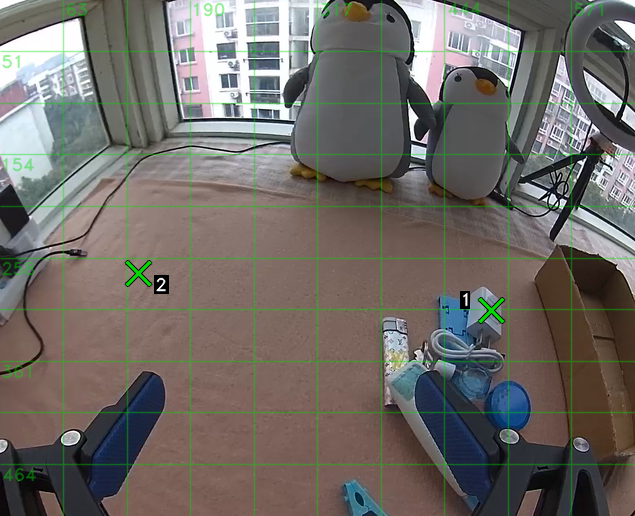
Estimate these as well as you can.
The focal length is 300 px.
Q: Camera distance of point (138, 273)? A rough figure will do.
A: 0.28 m.
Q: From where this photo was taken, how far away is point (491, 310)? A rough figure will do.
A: 0.25 m.
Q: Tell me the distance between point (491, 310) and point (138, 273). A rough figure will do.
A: 0.36 m.
